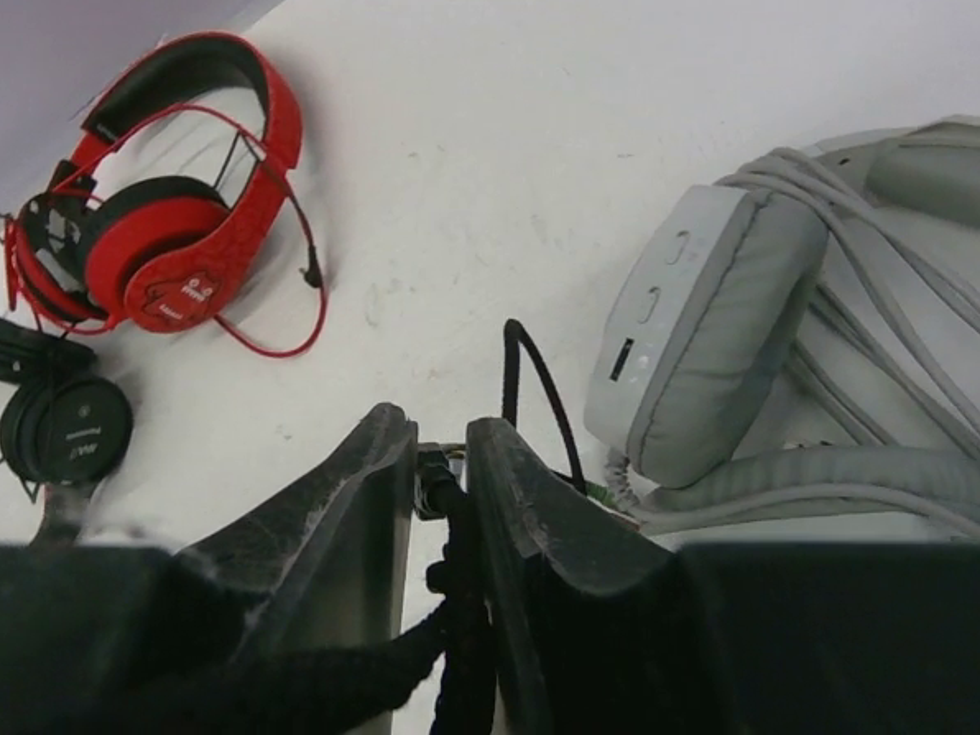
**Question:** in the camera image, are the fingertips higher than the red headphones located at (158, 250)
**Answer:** no

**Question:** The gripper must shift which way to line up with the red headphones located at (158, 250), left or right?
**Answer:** left

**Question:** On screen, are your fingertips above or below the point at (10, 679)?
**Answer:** above

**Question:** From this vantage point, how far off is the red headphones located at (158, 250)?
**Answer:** 37.3 cm

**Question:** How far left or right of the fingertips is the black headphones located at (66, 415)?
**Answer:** 21.4 cm to the left

